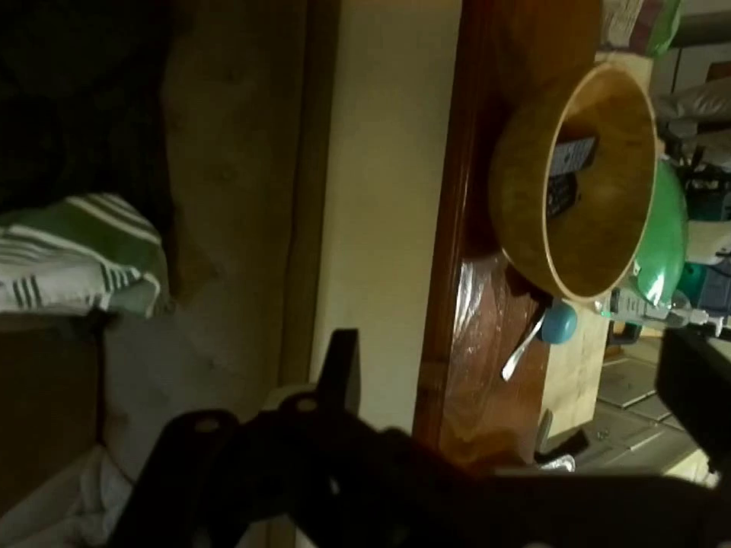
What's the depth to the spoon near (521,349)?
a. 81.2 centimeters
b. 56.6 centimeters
a
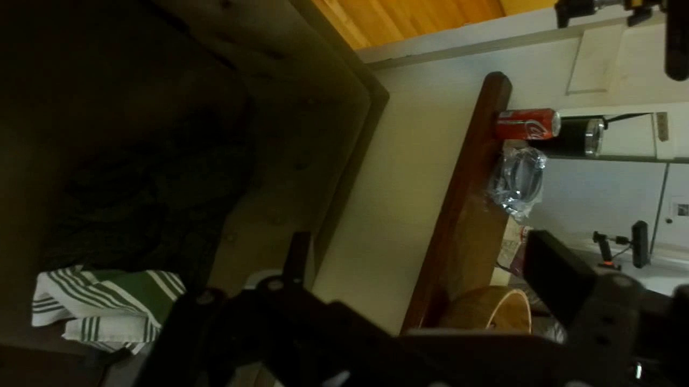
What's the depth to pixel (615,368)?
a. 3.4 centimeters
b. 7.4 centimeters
b
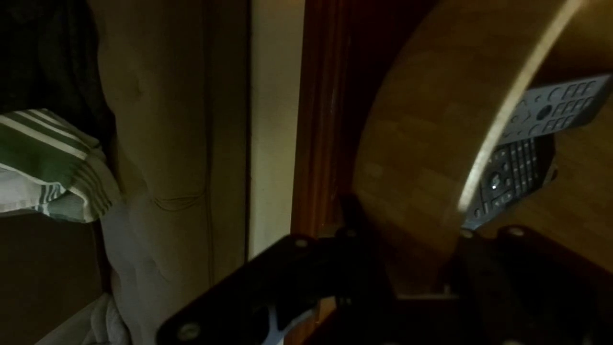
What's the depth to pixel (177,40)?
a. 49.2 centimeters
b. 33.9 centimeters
a
